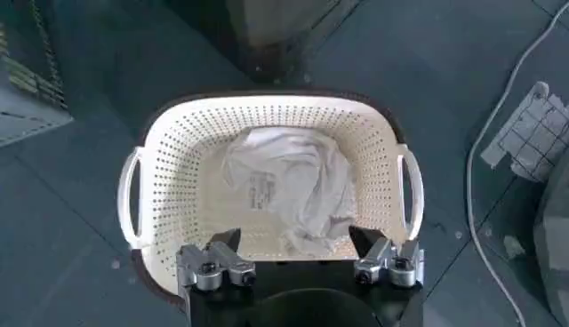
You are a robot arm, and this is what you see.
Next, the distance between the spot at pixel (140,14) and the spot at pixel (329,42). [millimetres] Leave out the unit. 412
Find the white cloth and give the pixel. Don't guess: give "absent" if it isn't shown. (289,183)
